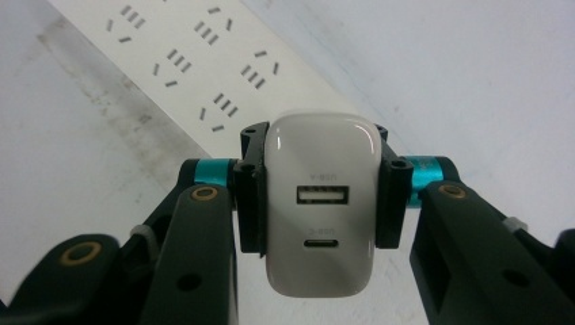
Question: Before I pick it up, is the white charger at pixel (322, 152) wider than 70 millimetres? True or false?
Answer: false

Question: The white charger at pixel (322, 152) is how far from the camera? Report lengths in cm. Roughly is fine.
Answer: The white charger at pixel (322, 152) sits about 9 centimetres away.

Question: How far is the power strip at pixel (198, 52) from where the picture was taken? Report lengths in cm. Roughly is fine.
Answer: It's 19 centimetres away.

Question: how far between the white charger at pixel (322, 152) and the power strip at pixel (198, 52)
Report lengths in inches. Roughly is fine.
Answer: I'd say 5 inches.

